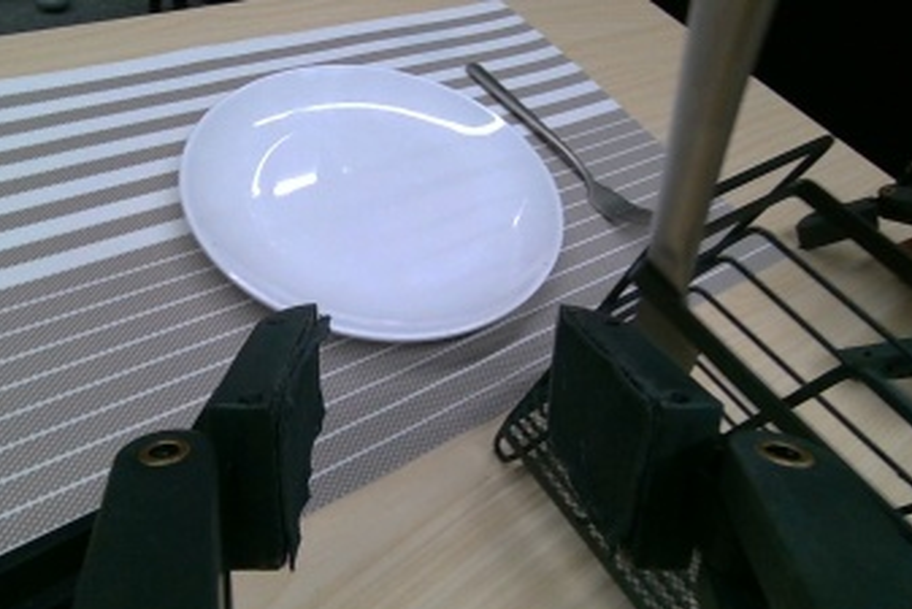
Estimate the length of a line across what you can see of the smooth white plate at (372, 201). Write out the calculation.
Real span ≈ 19.7 cm
Edge pixels: (193, 134), (550, 268)
Span in the image = sqrt((550 - 193)^2 + (268 - 134)^2) = 381 px
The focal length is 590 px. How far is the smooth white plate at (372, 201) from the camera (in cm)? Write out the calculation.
Distance from the camera = focal length * real span / span in the image = 590 * 19.7 / 381 = 30.5 cm
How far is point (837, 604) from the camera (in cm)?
4.9
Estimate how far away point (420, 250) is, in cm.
30.4
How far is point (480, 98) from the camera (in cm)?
39.6
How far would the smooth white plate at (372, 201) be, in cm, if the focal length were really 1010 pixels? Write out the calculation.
Distance from the camera = focal length * real span / span in the image = 1010 * 19.7 / 381 = 52.2 cm
